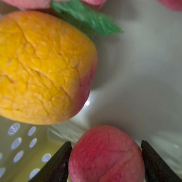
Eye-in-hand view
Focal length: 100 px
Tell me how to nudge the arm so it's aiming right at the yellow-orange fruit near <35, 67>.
3.6 cm left and 7.4 cm up, roughly.
